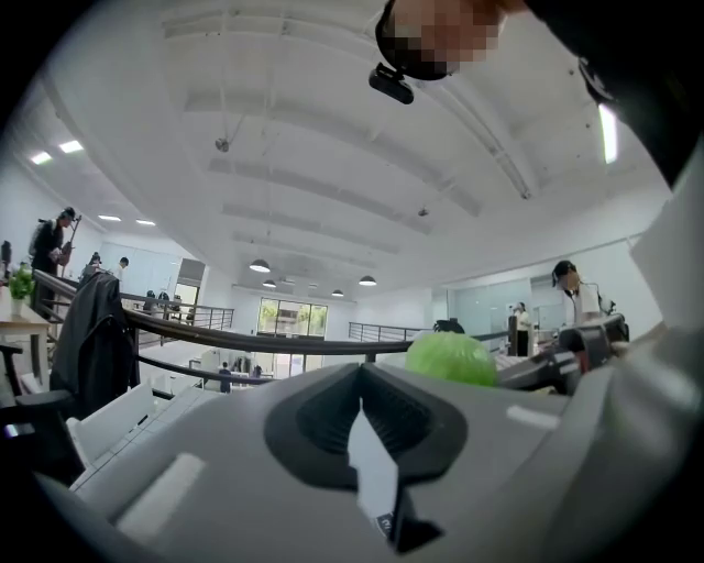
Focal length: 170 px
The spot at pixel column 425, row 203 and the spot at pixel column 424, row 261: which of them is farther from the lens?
The spot at pixel column 424, row 261
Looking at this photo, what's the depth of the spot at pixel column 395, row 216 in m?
3.72 m
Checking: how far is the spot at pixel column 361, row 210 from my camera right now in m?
3.66 m
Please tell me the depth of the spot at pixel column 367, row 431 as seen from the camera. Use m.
0.47 m
